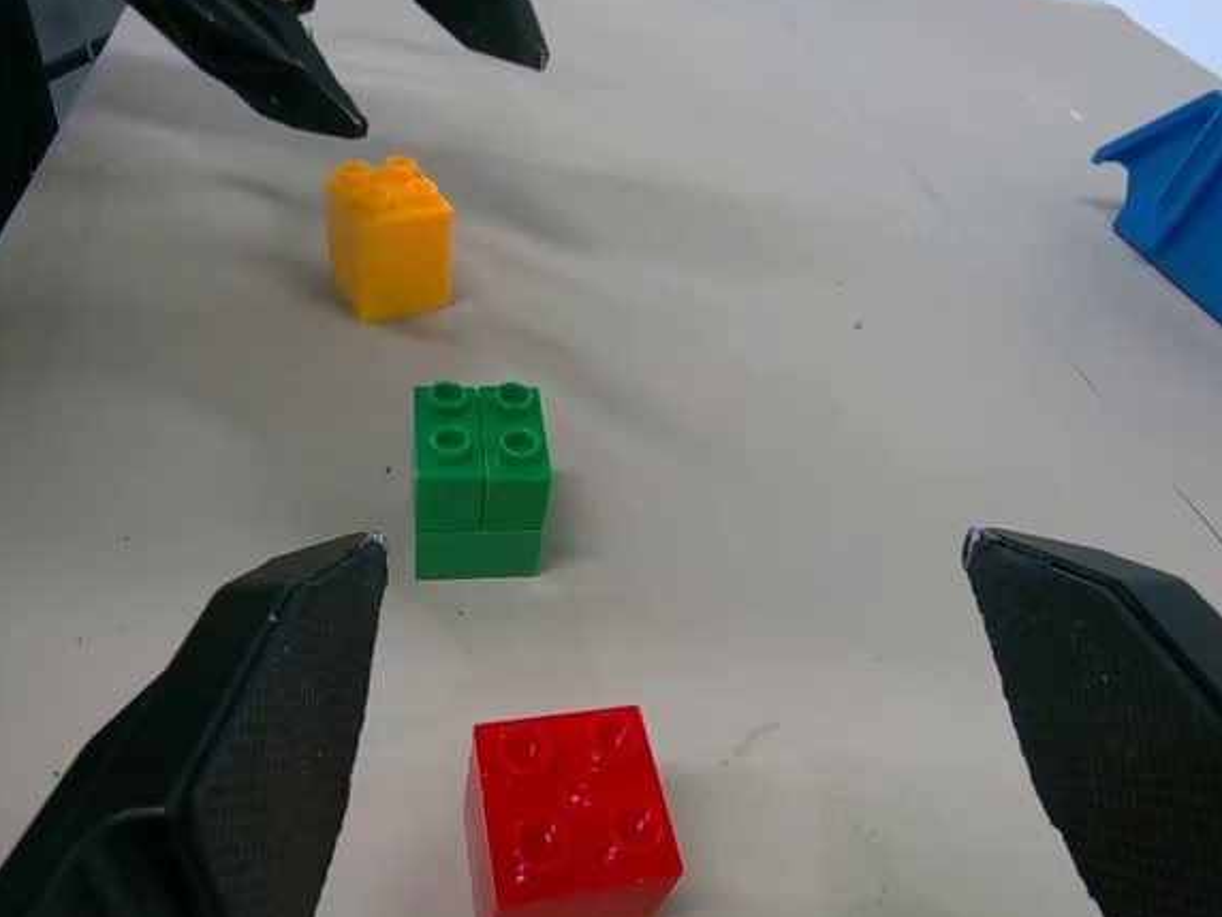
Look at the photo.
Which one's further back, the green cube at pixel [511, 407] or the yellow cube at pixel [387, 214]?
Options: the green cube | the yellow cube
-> the yellow cube
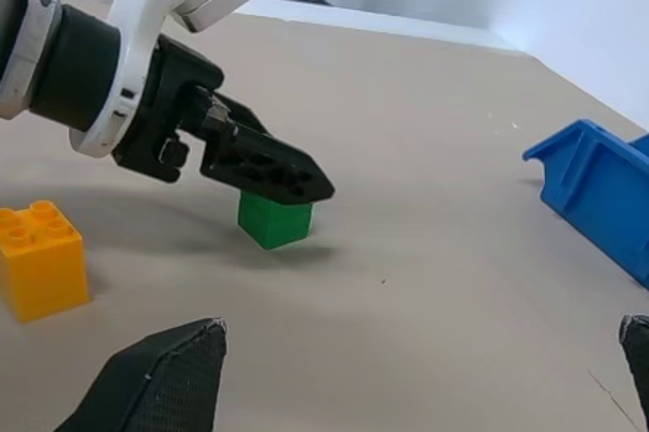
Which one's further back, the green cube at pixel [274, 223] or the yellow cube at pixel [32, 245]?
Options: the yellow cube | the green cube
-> the green cube
